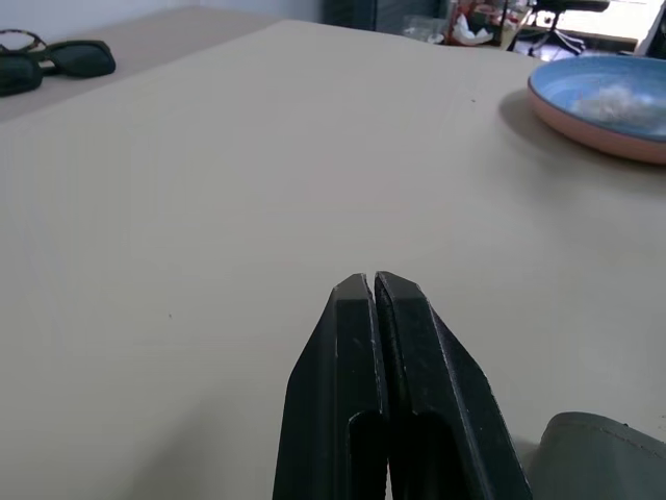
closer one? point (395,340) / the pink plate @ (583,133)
That's point (395,340).
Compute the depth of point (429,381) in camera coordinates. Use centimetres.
Roughly 6.1 centimetres from the viewpoint.
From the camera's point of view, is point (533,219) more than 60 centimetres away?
no
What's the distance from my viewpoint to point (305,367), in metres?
About 0.070 metres from the camera.
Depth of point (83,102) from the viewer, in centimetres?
Looks like 39.1 centimetres.
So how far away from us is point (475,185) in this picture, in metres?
The depth is 0.288 metres.
